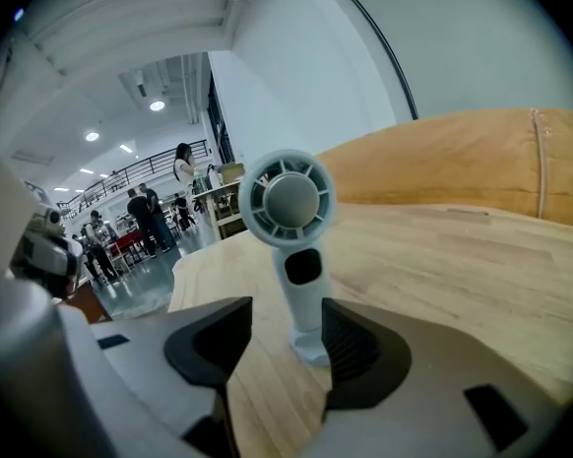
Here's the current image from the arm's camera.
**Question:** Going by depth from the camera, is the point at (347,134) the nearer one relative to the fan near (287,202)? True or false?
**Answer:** false

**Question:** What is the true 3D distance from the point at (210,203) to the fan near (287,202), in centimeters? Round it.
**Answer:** ~147 centimeters

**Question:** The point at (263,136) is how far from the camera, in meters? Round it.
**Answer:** ~1.28 meters

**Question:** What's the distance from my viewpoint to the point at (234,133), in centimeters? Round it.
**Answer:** ~196 centimeters

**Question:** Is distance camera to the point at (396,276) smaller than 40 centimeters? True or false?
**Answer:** true

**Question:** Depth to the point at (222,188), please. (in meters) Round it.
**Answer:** ~1.35 meters

